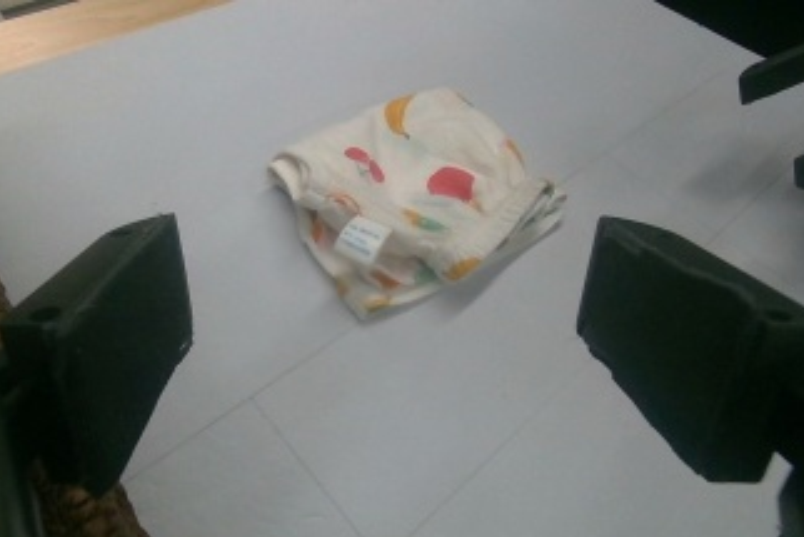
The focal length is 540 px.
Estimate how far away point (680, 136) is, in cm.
40.8
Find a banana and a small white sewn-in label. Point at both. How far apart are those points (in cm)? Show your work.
Banana: pixel (395, 106), depth ≈ 35.8 cm
Small white sewn-in label: pixel (363, 236), depth ≈ 26.8 cm
Offset in the image plane ≈ 10.0 cm
Depth offset = 35.8 − 26.8 = 9.0 cm
Distance = √(offset in the image plane² + depth offset²) = √(10.0² + 9.0²) = 13.5 cm
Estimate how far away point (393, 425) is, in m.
0.25
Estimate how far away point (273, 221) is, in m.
0.32
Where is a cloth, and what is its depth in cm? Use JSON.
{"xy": [423, 206], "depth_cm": 31.7}
